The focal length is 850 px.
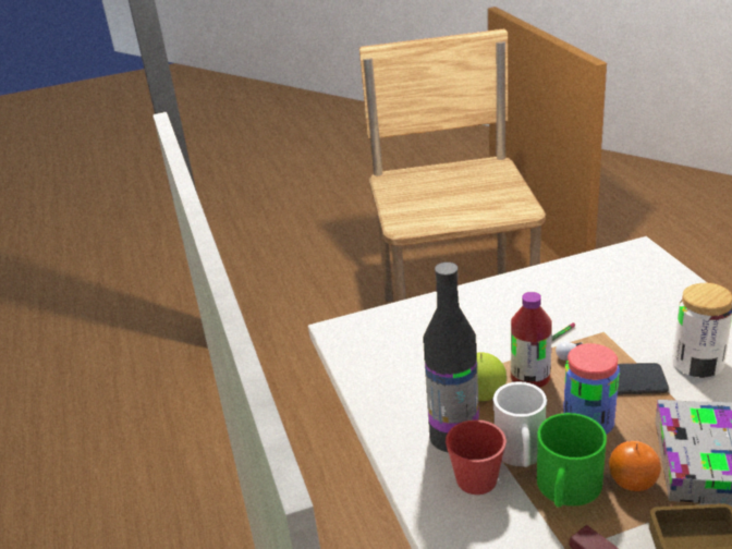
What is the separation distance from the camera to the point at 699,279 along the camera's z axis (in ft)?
5.215

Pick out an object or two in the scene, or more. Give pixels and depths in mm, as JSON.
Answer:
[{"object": "mug", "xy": [520, 426], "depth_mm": 1188}, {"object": "jar", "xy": [703, 330], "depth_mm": 1302}, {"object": "bottle", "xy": [531, 342], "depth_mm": 1320}]

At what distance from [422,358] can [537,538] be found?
1.377ft

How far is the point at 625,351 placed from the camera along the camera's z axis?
1430 millimetres

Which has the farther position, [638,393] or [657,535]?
[638,393]

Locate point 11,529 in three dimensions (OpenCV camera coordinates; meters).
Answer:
(-0.880, 0.634, 2.103)

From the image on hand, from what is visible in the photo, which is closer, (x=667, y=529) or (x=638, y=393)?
(x=667, y=529)

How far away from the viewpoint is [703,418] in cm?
121.6

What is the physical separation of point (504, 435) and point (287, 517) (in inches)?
26.07

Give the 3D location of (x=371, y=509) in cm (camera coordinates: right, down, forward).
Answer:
(1.4, 56.9, 205.6)

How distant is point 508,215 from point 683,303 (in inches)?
39.27

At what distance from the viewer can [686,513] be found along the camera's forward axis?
1107 mm

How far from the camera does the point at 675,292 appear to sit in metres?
1.561

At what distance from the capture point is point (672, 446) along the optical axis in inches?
46.30

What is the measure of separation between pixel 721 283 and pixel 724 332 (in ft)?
5.043

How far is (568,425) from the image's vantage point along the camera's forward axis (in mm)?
1195

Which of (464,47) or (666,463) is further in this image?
(464,47)

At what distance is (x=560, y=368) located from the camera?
1.406 meters
